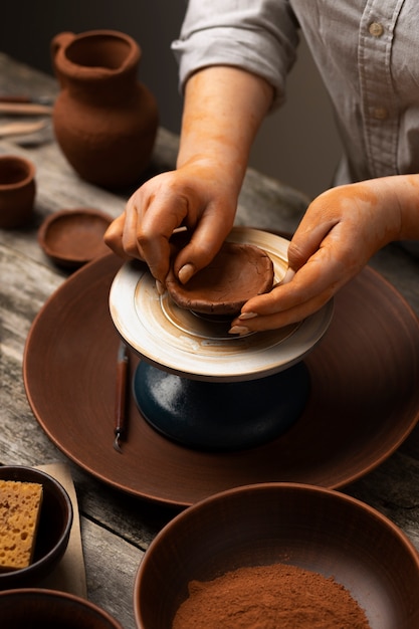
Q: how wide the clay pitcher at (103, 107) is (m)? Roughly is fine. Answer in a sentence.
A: The clay pitcher at (103, 107) is roughly 0.1 metres across.
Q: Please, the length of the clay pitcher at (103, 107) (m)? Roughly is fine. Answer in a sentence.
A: The physical length of the clay pitcher at (103, 107) comes to roughly 0.2 metres.
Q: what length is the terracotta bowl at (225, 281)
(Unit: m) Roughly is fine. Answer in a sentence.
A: The true length of the terracotta bowl at (225, 281), not its pixel size, is 0.1 metres.
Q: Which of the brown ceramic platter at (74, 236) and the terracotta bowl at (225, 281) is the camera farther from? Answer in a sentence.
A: Between the brown ceramic platter at (74, 236) and the terracotta bowl at (225, 281), the more distant from the lens is the brown ceramic platter.
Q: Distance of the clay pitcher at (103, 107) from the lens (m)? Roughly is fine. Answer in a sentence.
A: The depth of the clay pitcher at (103, 107) is 1.4 metres.
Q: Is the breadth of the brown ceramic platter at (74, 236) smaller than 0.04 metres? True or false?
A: false
